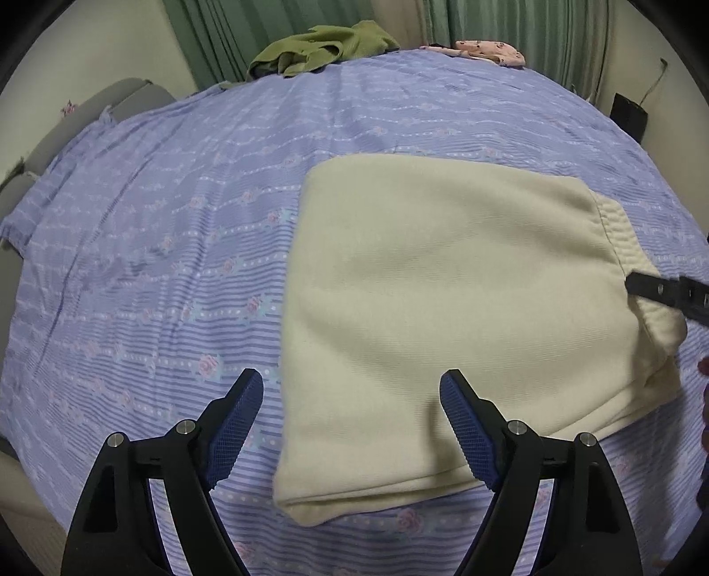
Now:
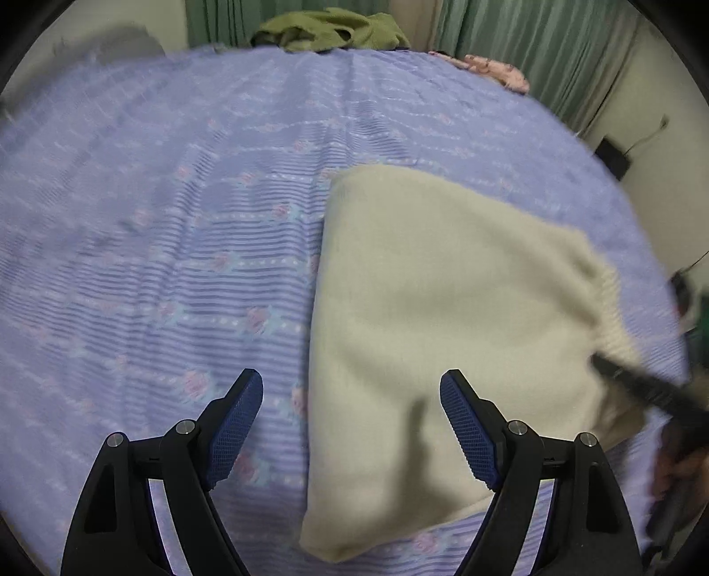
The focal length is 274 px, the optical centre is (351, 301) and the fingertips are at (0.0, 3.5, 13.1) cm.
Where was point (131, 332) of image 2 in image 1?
[162, 331]
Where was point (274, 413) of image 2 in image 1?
[265, 382]
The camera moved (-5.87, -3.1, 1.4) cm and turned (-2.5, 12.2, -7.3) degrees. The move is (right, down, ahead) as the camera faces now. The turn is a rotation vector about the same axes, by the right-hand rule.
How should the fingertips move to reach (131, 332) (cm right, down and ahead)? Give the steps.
Match in image 1: (162, 331)
Lens distortion: significant, but it mostly cancels in the depth
Corrected for the turn = (162, 331) rotated by (2.5, -12.2, 7.3) degrees = (58, 290)
Disparity in x = 58 − 131 = -73 px
Pixels from centre = 58 − 351 = -293 px
Depth = (focal length × move right − pixels from centre × move ahead) / disparity = (274 × (-5.87) − (-293) × 1.4) / (-73) = (-1608.38 − (-410.2)) / (-73) = -1198.18 / (-73) = 16.4 cm
Right of the camera ≈ -17.4 cm
Down from the camera ≈ 2.5 cm
From the fingertips = (right, down, depth) − fingertips = (-17.4, 2.5, 16.4) − (0.0, 3.5, 13.1) = (-17.4, -1.0, 3.3) cm
Between the fingers? no
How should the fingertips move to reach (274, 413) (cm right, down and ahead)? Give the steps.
Match in image 1: (265, 382)
Lens distortion: small
Corrected for the turn = (265, 382) rotated by (2.5, -12.2, 7.3) degrees = (187, 360)
Disparity in x = 187 − 274 = -87 px
Pixels from centre = 187 − 351 = -164 px
Depth = (focal length × move right − pixels from centre × move ahead) / disparity = (274 × (-5.87) − (-164) × 1.4) / (-87) = (-1608.38 − (-229.6)) / (-87) = -1378.78 / (-87) = 15.8 cm
Right of the camera ≈ -4.8 cm
Down from the camera ≈ 7.2 cm
From the fingertips = (right, down, depth) − fingertips = (-4.8, 7.2, 15.8) − (0.0, 3.5, 13.1) = (-4.8, 3.7, 2.7) cm
Between the fingers? no
